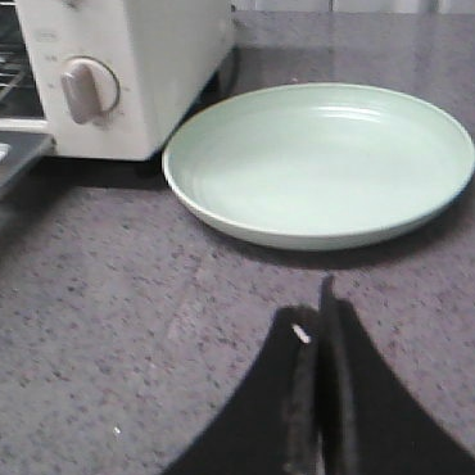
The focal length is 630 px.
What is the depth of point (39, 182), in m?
0.43
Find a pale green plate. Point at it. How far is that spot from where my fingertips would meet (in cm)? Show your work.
Where the fingertips would meet: pixel (320, 353), depth ≈ 11.7 cm
Pale green plate: pixel (301, 166), depth ≈ 42.8 cm
Ahead = object depth - fingertip depth = 42.8 - 11.7 = 31.1 cm
Right of the fingertips ≈ -0.5 cm
Down from the fingertips ≈ -4.2 cm
Total distance = √(ahead² + right² + down²) = √(31.1² + (-0.5)² + (-4.2)²) = 31.4 cm
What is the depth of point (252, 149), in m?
0.45
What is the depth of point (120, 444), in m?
0.26
